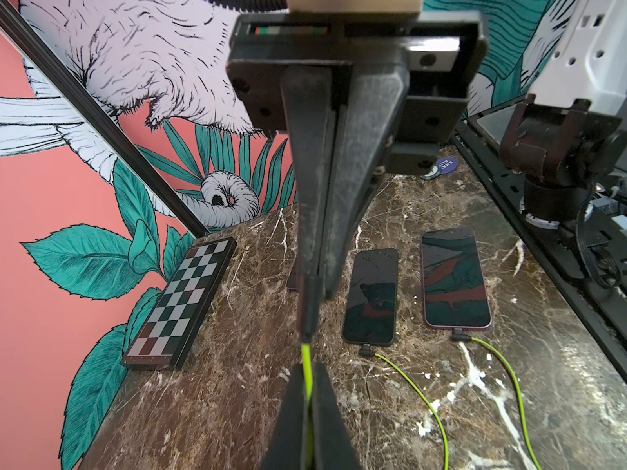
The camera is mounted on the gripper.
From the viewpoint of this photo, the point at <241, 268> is 59.0 cm away.
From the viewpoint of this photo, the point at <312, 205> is 9.4 cm away.
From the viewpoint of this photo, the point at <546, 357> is 26.9 cm away.
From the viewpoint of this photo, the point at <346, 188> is 9.2 cm away.
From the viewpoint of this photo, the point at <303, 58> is 9.4 cm away.
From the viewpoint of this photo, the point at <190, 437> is 37.7 cm away.
